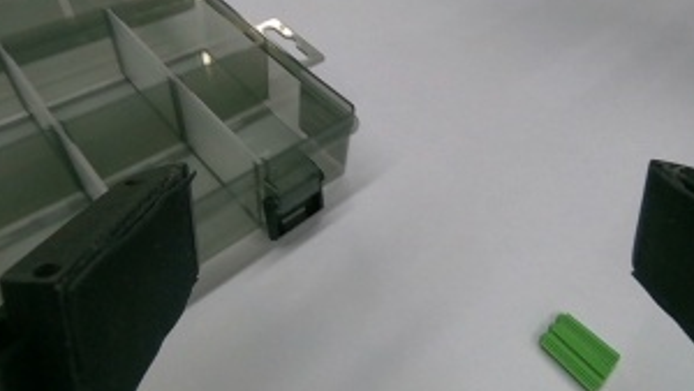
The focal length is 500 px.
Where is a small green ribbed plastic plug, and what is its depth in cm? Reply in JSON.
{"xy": [586, 357], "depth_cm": 18.6}
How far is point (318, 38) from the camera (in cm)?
31.4
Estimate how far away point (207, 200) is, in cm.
17.1
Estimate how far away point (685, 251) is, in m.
0.08
